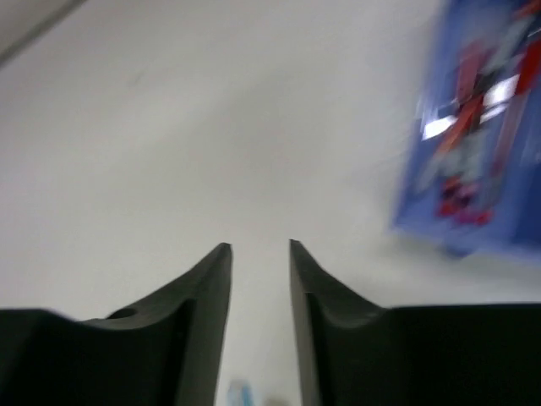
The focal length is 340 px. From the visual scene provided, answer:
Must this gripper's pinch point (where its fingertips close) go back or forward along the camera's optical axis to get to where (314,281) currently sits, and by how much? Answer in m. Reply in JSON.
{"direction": "back", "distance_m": 0.052}

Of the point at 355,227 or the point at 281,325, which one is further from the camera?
the point at 281,325

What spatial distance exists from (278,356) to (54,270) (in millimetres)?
290

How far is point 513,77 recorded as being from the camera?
0.21 m

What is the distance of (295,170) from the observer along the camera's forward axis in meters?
0.27

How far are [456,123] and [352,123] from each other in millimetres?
71

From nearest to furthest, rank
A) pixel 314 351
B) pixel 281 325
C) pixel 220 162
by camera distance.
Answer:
pixel 314 351 < pixel 281 325 < pixel 220 162

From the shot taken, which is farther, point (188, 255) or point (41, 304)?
point (41, 304)

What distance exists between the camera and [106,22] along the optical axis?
14.28 inches

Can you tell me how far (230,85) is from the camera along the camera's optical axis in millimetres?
298

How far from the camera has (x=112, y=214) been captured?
0.35 metres

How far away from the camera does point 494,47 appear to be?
0.687 ft

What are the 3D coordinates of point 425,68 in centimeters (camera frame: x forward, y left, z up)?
(23.5, -10.9, 9.7)

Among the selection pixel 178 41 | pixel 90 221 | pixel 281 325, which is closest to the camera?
pixel 281 325

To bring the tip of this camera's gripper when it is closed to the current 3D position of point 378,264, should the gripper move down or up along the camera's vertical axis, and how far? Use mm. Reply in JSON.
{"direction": "down", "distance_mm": 24}

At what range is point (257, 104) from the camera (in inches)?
11.32

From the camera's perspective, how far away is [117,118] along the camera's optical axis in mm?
353

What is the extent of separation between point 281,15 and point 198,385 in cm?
28.2

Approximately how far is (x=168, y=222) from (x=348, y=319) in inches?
11.16

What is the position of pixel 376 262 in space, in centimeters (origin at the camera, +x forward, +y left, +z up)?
(24.7, -7.7, -4.2)

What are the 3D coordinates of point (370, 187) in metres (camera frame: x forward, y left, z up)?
(0.250, -0.074, 0.014)

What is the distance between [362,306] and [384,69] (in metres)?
0.22

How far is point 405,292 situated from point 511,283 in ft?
0.22

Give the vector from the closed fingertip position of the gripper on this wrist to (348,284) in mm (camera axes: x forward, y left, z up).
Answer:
(106, -64, -41)

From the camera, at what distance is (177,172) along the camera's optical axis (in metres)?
0.32

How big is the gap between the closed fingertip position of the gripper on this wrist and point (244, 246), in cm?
14.4

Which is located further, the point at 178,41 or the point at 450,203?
the point at 178,41
